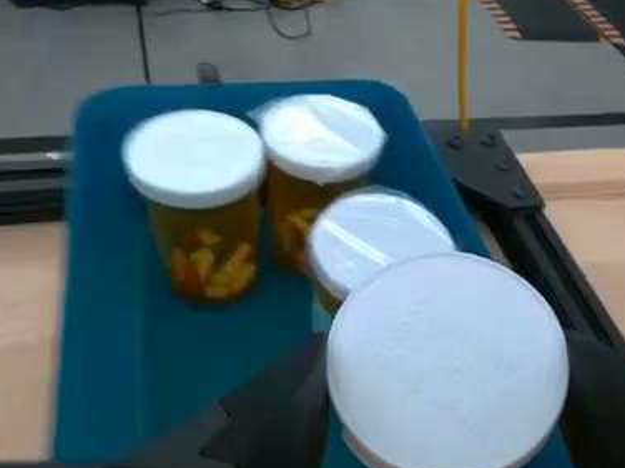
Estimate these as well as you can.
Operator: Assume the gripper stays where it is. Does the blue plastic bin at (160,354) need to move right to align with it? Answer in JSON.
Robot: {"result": true}
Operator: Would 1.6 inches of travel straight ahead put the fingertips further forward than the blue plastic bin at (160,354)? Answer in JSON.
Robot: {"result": false}
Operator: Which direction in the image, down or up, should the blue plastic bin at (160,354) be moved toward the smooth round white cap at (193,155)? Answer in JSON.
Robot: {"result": "up"}
